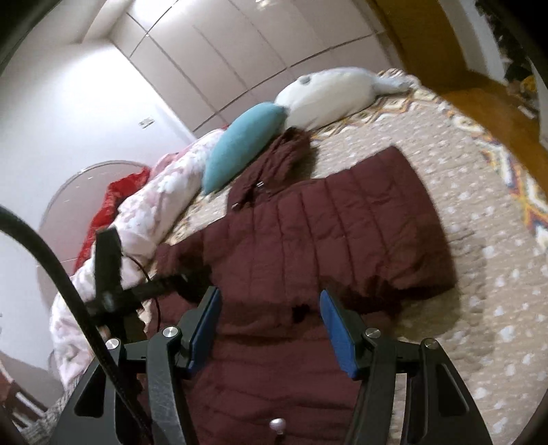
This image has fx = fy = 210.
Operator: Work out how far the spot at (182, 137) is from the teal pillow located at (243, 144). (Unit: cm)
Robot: 176.6 centimeters.
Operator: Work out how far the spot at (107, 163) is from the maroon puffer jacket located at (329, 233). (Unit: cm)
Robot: 178.2 centimeters.
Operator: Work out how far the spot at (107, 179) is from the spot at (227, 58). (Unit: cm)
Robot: 147.3 centimeters.
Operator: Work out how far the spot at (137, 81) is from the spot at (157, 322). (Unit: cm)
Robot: 252.2 centimeters.
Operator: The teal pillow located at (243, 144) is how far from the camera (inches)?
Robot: 27.0 inches.
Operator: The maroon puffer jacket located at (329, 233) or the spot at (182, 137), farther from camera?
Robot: The spot at (182, 137).
